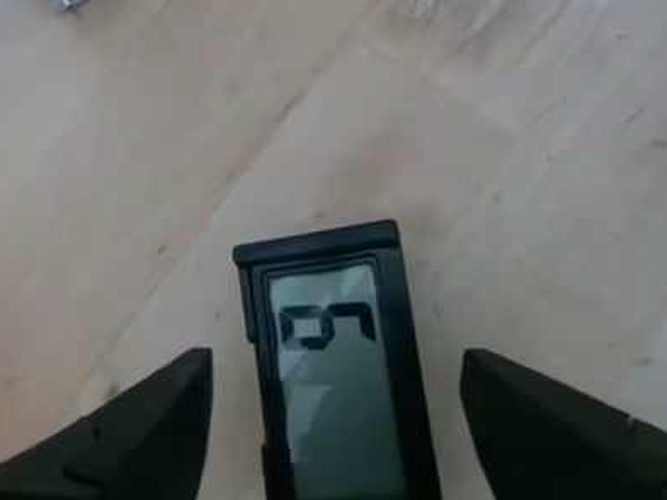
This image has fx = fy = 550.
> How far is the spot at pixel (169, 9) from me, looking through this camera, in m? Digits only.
0.143
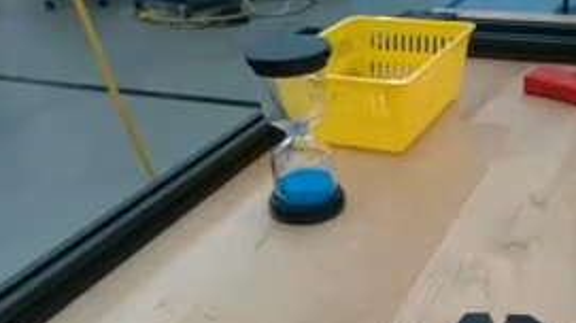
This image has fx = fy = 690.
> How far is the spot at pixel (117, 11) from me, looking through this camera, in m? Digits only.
4.709
